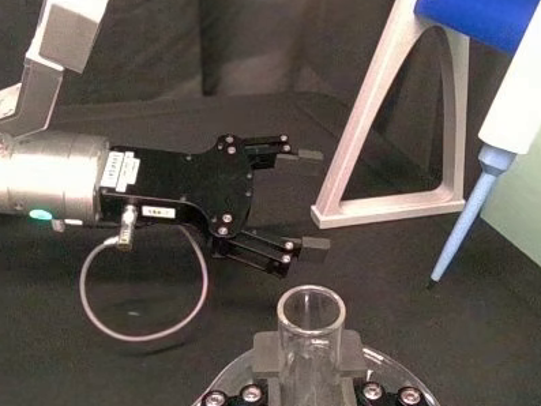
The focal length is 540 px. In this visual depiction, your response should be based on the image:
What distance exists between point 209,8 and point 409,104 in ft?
1.15

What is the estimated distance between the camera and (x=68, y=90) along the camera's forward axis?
2.366ft

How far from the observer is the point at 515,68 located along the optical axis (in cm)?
29.2

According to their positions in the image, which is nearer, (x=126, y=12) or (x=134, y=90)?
(x=126, y=12)

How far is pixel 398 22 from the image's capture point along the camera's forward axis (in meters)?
0.43

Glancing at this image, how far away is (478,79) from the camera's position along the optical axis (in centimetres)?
80.9

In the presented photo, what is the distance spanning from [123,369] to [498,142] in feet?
0.90

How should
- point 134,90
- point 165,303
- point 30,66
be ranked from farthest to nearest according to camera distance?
point 134,90, point 165,303, point 30,66

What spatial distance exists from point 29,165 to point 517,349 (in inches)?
14.29

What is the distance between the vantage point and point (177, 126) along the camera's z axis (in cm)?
70.0

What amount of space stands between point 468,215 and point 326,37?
520mm

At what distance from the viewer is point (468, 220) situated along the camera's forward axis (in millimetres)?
336

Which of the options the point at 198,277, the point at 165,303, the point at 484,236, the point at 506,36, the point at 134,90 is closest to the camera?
the point at 506,36

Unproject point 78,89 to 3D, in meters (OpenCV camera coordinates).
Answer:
(-0.263, -0.156, 0.724)

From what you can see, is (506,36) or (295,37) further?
(295,37)

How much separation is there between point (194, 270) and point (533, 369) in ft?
0.87

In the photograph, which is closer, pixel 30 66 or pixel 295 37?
pixel 30 66

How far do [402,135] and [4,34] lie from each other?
604 millimetres

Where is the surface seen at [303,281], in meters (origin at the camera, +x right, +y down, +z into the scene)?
(0.027, 0.065, 0.450)

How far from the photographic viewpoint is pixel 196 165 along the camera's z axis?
359 millimetres

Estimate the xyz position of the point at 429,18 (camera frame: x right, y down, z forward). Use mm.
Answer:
(125, -145, 414)

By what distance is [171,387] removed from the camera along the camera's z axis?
0.35m

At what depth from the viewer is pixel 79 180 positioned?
1.072 ft
